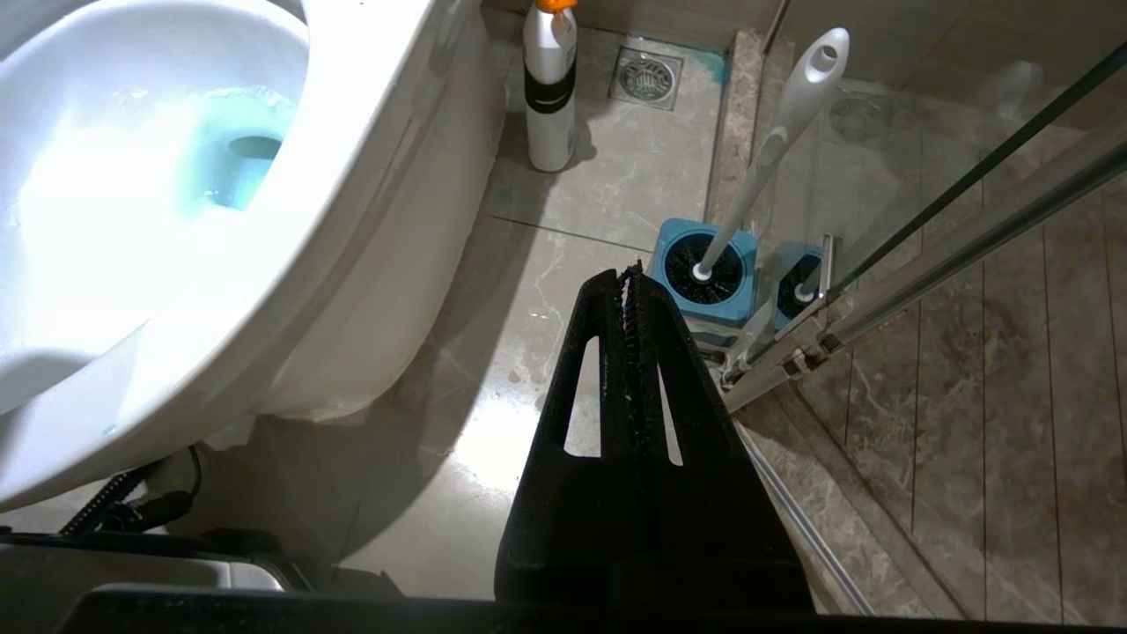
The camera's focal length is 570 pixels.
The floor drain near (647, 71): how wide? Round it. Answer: The estimated width of the floor drain near (647, 71) is 9 centimeters.
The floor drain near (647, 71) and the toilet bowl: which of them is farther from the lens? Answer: Looking at the floor drain near (647, 71) and the toilet bowl, the one further back is the floor drain.
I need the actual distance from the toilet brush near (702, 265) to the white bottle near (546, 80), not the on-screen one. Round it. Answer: From the toilet brush near (702, 265) to the white bottle near (546, 80) it is 27 centimeters.
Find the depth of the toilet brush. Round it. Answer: From the viewpoint of this photo, the toilet brush is 55 centimeters away.
